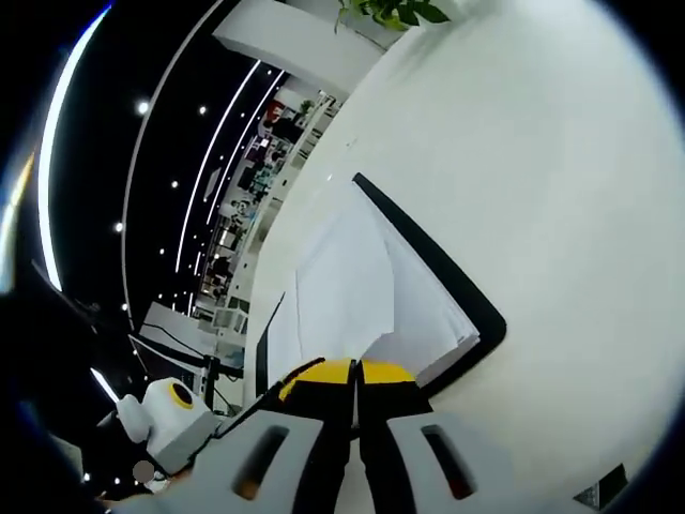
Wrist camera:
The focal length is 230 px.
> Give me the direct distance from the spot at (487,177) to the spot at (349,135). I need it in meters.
0.469
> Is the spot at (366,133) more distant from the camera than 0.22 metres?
yes
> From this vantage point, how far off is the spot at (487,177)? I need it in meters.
0.136
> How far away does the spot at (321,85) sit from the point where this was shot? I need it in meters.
2.161
